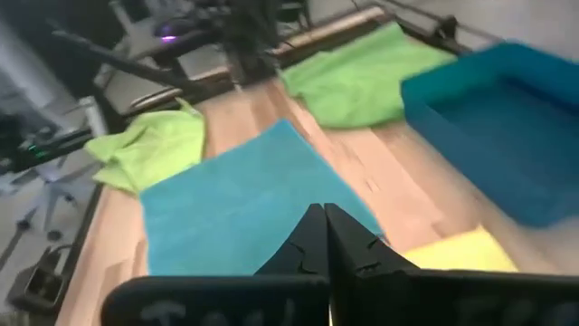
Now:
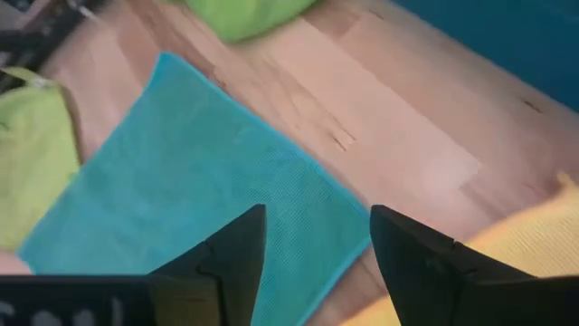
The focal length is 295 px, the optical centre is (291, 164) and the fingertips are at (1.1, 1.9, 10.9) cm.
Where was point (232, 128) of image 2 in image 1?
[311, 166]
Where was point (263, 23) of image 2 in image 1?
[346, 124]
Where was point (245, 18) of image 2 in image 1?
[336, 118]
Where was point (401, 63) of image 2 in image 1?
[415, 162]
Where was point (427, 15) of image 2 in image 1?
[433, 144]
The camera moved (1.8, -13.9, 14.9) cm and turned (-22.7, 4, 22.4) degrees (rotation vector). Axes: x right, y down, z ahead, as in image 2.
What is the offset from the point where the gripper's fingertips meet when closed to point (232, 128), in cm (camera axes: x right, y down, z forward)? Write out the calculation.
Match in image 1: (311, 166)
Lens distortion: small
With the camera's turn undone = (311, 166) rotated by (22.7, -4, -22.4) degrees = (267, 42)
Parallax in y = 42 - 128 = -86 px
Pixels from centre = 42 - 164 = -122 px
Depth = (focal length * move down - pixels from centre * move ahead) / parallax = (295 * (-13.9) - (-122) * 14.9) / (-86) = (-4100.5 - (-1817.8)) / (-86) = -2282.7 / (-86) = 26.5 cm
Right of the camera = (x - centre x) * depth / focal length = (232 - 291) * 26.5 / 295 = -5.3 cm
Down from the camera = (y - centre y) * depth / focal length = (128 - 164) * 26.5 / 295 = -3.2 cm
From the fingertips = (right, down, depth) - fingertips = (-5.3, -3.2, 26.5) - (1.1, 1.9, 10.9) = (-6.4, -5.1, 15.6) cm
Is that point where the fingertips would close? no
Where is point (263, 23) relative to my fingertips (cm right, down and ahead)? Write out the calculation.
Match in image 1: (346, 124)
Lens distortion: small
With the camera's turn undone = (346, 124) rotated by (22.7, -4, -22.4) degrees = (285, -23)
Parallax in y = -23 - 23 = -46 px
Pixels from centre = -23 - 164 = -187 px
Depth = (focal length * move down - pixels from centre * move ahead) / parallax = (295 * (-13.9) - (-187) * 14.9) / (-46) = (-4100.5 - (-2786.3)) / (-46) = -1314.2 / (-46) = 28.6 cm
Right of the camera = (x - centre x) * depth / focal length = (263 - 291) * 28.6 / 295 = -2.7 cm
Down from the camera = (y - centre y) * depth / focal length = (23 - 164) * 28.6 / 295 = -13.7 cm
From the fingertips = (right, down, depth) - fingertips = (-2.7, -13.7, 28.6) - (1.1, 1.9, 10.9) = (-3.8, -15.6, 17.7) cm
Is that point where the fingertips would close? no
